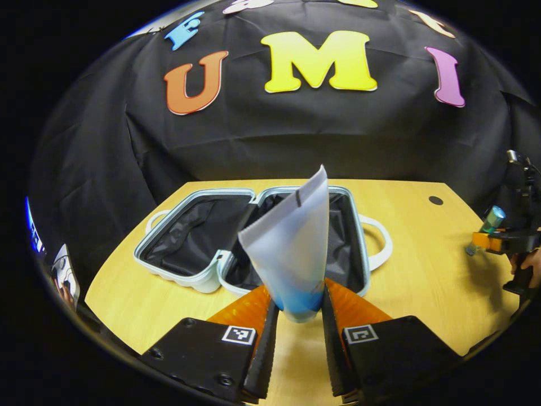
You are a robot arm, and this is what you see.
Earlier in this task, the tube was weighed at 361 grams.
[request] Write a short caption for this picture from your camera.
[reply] A gripped tube in front of an open case on a wooden table.
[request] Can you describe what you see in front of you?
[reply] A gripper with orange fingers holds a white-and-blue tube over a wooden table with an open case on it, in front of a black cloth backdrop decorated with colourful letters.
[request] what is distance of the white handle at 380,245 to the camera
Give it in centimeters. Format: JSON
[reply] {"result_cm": 32.0}
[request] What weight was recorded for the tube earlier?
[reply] The tube was recorded at 361 grams.
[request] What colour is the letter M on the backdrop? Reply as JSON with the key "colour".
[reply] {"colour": "yellow"}
